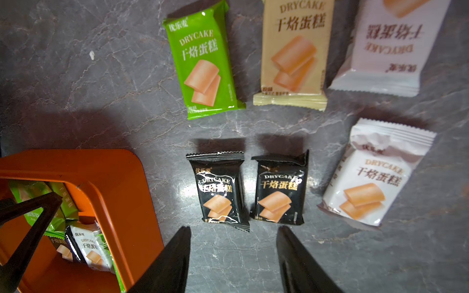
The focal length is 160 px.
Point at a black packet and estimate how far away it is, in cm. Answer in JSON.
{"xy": [215, 167], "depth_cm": 15.4}
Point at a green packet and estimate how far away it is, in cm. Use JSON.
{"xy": [197, 39], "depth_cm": 12.2}
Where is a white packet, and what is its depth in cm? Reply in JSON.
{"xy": [394, 33], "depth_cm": 10.0}
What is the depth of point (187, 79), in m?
0.132
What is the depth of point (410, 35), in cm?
9.9
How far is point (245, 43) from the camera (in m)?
0.130
